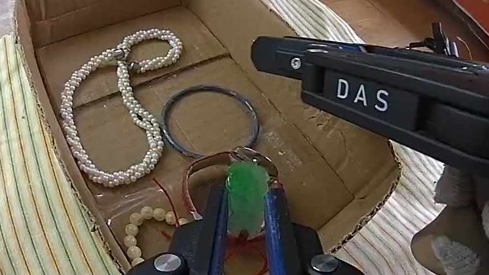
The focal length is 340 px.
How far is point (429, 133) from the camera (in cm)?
7.5
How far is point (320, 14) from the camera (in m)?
0.37
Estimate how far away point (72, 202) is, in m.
0.19
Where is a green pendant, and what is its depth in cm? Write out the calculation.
Location: (245, 199)
Endpoints: (241, 231), (250, 159)
Apparent size = √((250 - 241)² + (231 - 159)²) = 73 px
True size ≈ 2.7 cm
Distance = focal length × true size / apparent size = 340 × 2.7 / 73 = 12.6 cm
